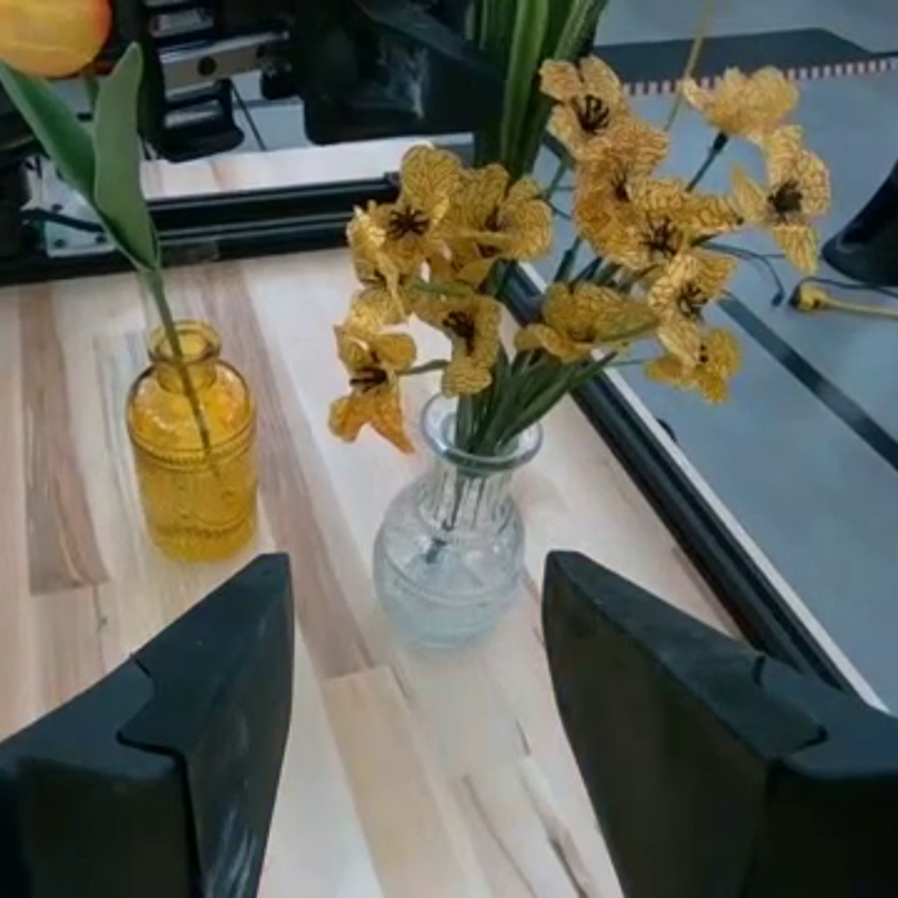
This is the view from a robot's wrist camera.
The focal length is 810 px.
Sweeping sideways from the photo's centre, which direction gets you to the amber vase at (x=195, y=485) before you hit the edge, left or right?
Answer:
left
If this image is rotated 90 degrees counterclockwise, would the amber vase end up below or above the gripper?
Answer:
below
